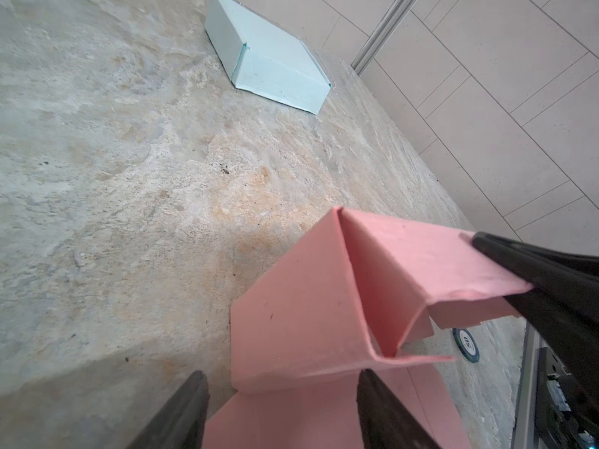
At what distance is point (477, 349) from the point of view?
12.40 inches

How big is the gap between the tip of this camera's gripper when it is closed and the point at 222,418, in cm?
5.2

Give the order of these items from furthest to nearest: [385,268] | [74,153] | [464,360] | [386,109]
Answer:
1. [386,109]
2. [464,360]
3. [74,153]
4. [385,268]

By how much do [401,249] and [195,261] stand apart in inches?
4.88

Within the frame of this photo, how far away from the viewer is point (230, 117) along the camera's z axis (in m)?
0.264

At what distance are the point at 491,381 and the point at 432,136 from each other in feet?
1.907

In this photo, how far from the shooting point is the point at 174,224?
16.0 cm

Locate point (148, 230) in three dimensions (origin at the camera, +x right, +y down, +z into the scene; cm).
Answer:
(-9.3, 0.4, 14.8)

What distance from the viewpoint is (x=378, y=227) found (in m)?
0.086

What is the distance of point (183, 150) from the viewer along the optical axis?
200mm

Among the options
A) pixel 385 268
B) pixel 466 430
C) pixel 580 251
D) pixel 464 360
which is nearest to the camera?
pixel 385 268

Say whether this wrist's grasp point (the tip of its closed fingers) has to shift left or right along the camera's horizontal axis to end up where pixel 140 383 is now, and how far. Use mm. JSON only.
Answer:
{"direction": "left", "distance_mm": 65}

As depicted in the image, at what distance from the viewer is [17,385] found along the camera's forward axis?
8.4 centimetres

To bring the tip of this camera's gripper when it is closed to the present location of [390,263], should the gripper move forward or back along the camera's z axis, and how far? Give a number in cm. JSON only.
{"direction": "back", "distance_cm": 1.7}

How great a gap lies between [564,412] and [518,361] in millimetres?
61

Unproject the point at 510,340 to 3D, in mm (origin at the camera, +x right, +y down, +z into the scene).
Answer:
(311, 161, 386)

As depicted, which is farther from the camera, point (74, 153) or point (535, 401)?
point (535, 401)

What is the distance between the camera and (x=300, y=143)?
1.069 ft

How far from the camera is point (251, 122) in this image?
28.3cm

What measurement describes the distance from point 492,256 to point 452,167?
0.671 metres

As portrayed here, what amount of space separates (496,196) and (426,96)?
0.296 m

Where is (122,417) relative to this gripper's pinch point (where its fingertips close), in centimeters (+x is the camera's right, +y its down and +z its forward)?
(-6.7, 2.0, 0.6)

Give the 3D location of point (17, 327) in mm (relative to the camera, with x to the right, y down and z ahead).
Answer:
(-116, 39, 93)

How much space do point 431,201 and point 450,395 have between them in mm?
358

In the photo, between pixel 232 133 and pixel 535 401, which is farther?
pixel 535 401

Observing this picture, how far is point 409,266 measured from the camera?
0.243 ft

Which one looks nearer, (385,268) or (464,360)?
(385,268)
